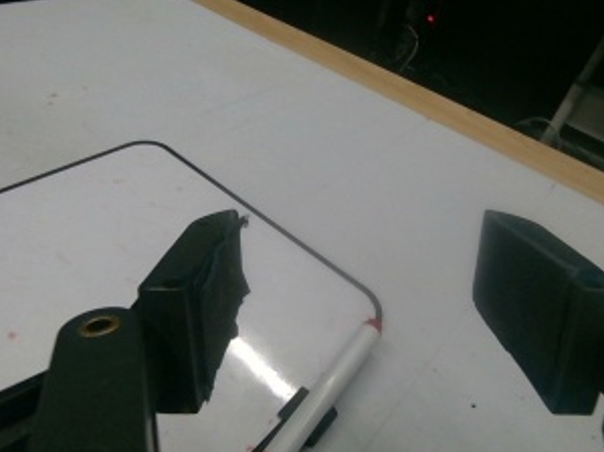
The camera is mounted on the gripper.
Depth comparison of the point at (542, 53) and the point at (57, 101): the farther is the point at (542, 53).
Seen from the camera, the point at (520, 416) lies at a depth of 19.2 cm.
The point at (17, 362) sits 18.2 cm from the camera.
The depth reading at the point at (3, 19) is 42.2 cm.
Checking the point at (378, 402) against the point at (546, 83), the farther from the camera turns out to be the point at (546, 83).
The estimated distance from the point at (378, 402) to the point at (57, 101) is 30.7 cm.
